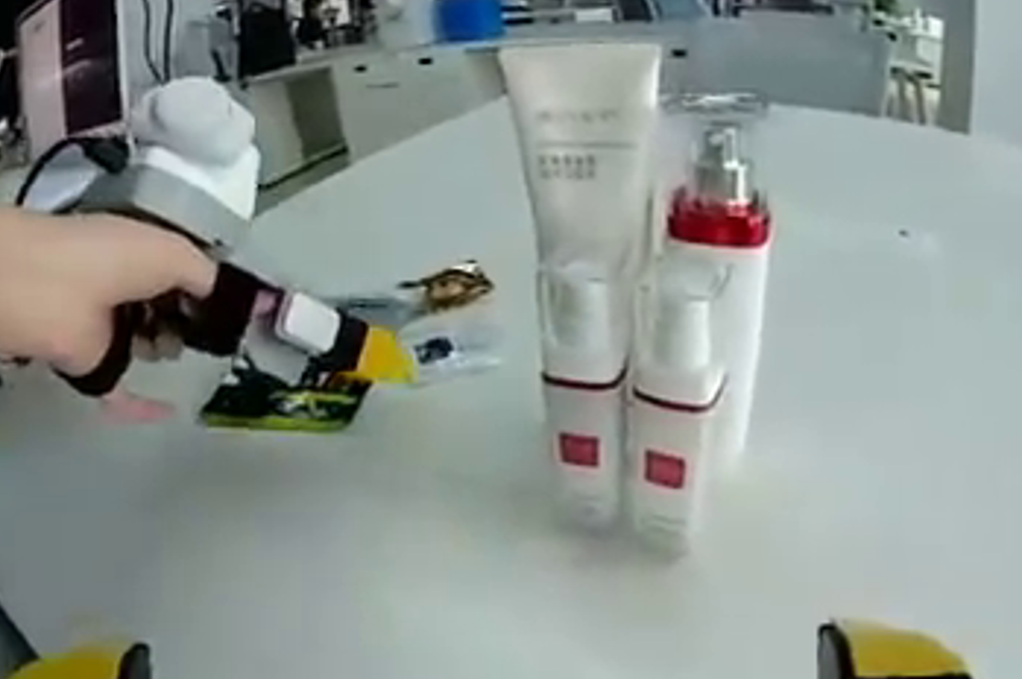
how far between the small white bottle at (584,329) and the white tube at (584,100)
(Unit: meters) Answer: around 0.085 m
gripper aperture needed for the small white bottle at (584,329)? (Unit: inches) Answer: around 1.1 in
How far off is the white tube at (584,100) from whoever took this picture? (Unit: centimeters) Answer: around 20.8 cm
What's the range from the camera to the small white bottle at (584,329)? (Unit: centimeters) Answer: around 20.1 cm
